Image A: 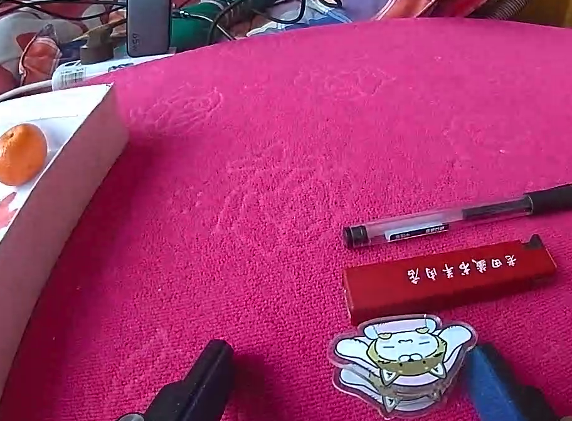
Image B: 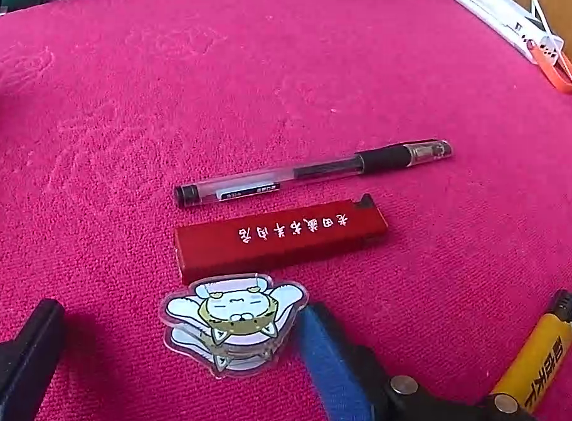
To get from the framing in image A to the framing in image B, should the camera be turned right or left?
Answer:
Right
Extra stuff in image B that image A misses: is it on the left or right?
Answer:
Right
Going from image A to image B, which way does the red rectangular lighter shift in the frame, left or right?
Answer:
Left
